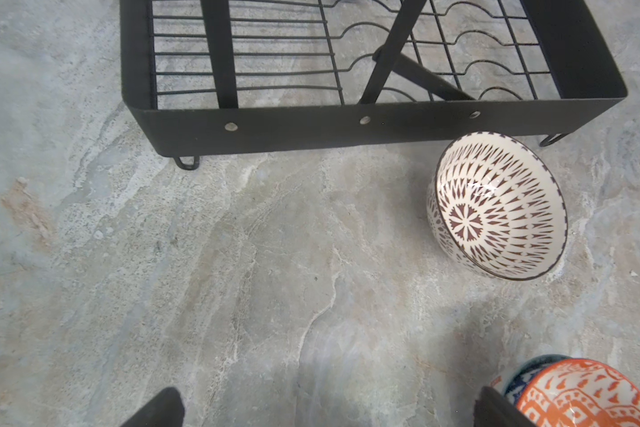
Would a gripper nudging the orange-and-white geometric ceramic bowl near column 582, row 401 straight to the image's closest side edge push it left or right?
right
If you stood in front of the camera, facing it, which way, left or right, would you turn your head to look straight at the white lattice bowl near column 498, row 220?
left
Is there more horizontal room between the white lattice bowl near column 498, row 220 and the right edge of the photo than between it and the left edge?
no
